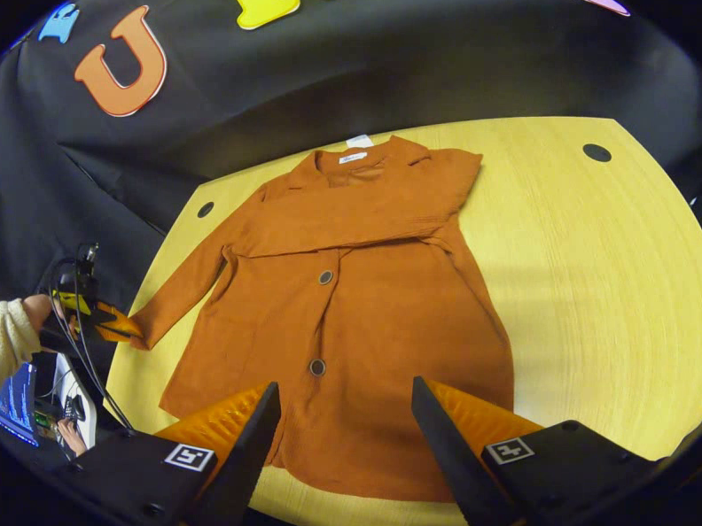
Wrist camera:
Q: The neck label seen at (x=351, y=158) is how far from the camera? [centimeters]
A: 51.0 centimeters.
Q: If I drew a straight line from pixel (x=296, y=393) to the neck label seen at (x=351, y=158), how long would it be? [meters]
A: 0.457 meters.
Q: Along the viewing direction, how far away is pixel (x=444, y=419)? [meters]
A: 0.099 meters.
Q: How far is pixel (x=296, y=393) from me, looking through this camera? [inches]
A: 10.7 inches.
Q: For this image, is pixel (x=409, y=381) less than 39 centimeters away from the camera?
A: Yes.
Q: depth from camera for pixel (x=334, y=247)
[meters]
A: 0.382 meters.
